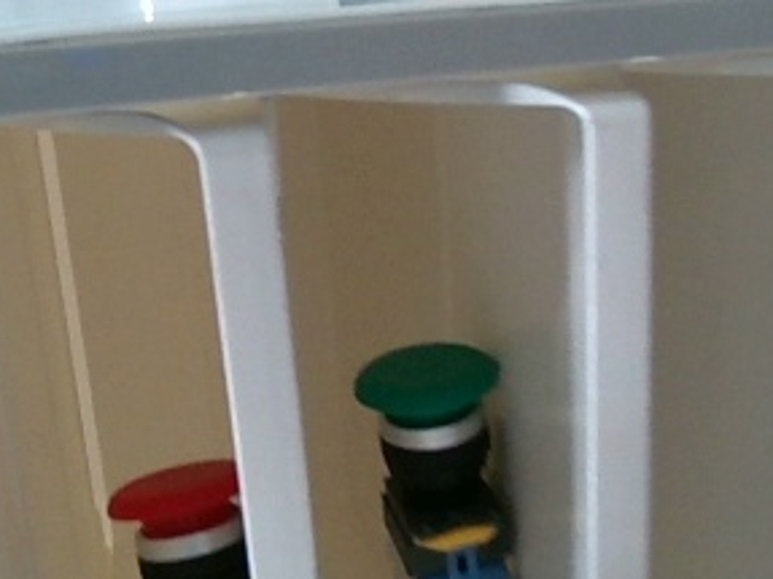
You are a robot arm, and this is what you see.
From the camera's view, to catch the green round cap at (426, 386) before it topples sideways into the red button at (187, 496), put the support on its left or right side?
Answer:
left
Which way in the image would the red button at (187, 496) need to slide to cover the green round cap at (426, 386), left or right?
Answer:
right
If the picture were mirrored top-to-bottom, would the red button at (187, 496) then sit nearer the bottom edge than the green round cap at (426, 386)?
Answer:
no
